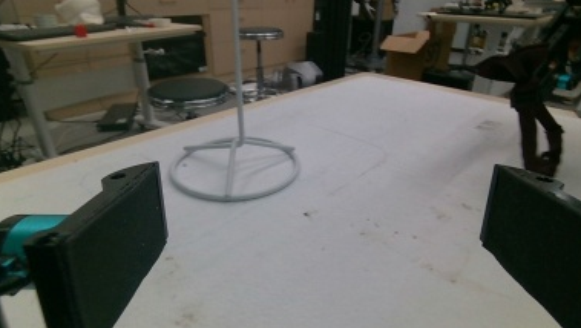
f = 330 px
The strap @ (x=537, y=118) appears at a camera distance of 349 mm.
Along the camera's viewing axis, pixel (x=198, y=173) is 350 mm out.
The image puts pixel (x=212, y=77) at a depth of 2911 mm.
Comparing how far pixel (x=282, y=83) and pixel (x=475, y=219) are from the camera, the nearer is pixel (x=475, y=219).
